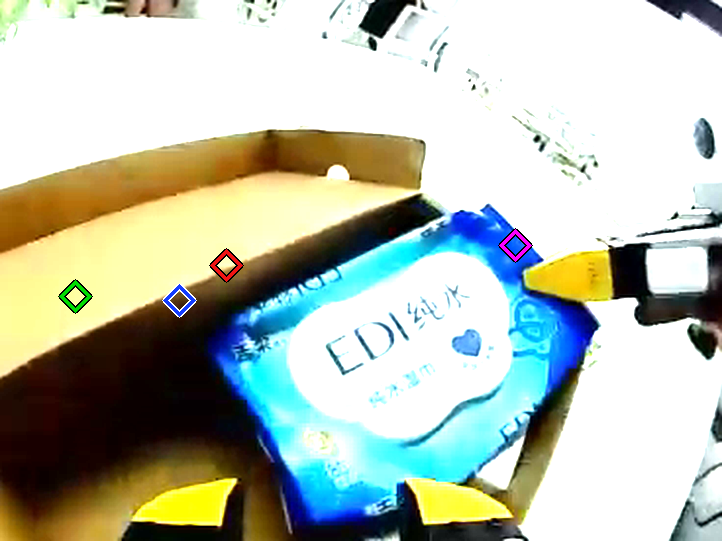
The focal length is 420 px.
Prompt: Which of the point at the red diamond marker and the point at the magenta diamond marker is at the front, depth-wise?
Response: the point at the red diamond marker

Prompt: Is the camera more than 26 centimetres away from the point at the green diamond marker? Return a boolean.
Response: false

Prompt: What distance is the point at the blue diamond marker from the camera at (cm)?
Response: 15 centimetres

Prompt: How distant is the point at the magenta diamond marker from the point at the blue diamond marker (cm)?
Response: 17 centimetres

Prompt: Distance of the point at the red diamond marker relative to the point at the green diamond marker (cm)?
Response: 7 centimetres

